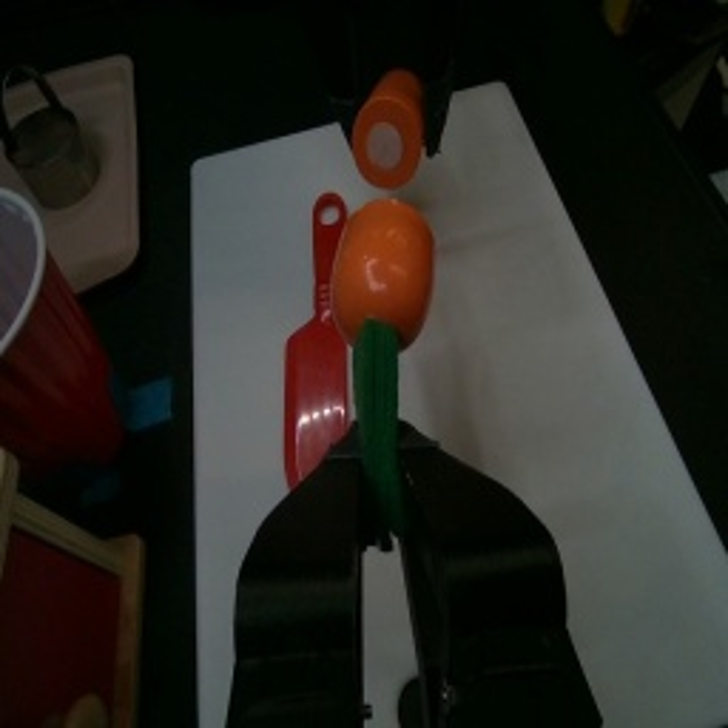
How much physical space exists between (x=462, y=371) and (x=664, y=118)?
0.745 ft

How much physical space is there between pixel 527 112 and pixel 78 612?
370 millimetres

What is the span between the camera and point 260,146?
34.8 cm

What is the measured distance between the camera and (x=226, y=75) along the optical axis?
1.270 feet

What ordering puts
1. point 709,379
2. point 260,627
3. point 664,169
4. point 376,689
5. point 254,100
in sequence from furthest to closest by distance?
point 254,100
point 664,169
point 709,379
point 376,689
point 260,627

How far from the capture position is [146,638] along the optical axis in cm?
22.4

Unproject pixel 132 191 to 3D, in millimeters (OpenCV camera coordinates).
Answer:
(-177, -100, 335)

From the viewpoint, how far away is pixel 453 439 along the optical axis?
0.822 ft

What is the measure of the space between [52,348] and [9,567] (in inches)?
2.89

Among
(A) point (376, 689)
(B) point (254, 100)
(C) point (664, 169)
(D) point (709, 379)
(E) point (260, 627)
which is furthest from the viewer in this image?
(B) point (254, 100)

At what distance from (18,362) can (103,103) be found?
0.896ft

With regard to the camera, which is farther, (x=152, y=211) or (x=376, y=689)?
(x=152, y=211)

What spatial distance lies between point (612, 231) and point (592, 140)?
6.6cm

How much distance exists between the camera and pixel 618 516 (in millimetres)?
229

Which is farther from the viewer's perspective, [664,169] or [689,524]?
[664,169]

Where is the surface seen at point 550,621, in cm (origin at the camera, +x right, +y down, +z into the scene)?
(3.0, 3.1, 7.2)

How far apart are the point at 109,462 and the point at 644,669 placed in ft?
0.95

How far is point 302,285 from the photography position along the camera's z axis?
0.30 meters

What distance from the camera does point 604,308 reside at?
273 mm

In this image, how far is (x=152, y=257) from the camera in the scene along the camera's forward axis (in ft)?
1.04

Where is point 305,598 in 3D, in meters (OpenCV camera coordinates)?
(-0.010, 0.028, 0.071)

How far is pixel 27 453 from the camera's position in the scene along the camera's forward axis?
0.21 m
